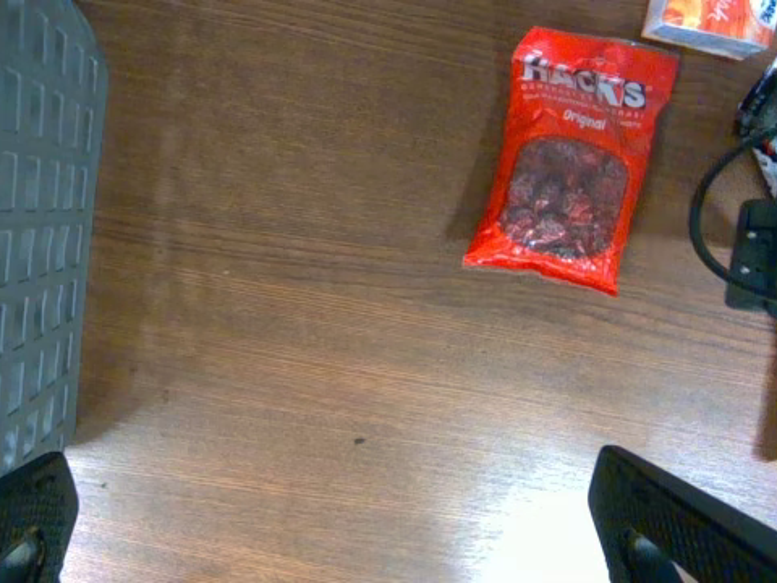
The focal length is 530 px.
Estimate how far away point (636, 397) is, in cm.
39.9
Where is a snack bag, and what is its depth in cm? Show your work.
Location: (591, 83)
Opposite edges: (543, 274), (601, 39)
Size in pixels = √((601 − 543)² + (274 − 39)²) = 242 px
Real size ≈ 15.9 cm
Depth = focal length × real size / size in pixels = 530 × 15.9 / 242 = 34.8 cm
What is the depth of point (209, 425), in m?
0.41
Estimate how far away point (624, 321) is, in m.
0.39
